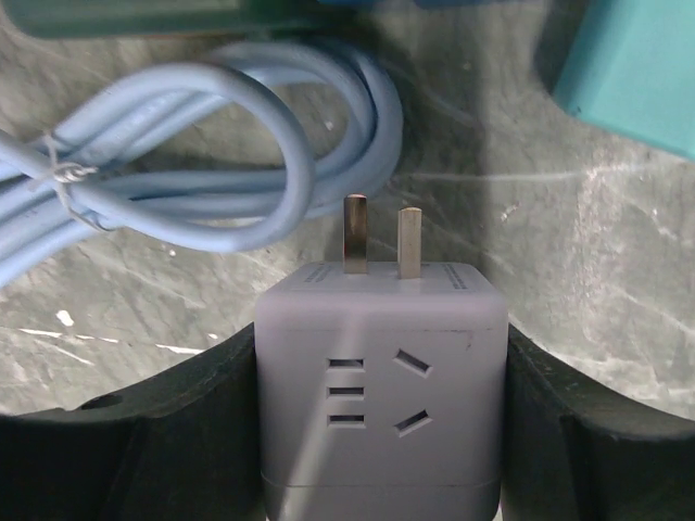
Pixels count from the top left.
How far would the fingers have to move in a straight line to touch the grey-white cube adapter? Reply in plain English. 56 millimetres, roughly.
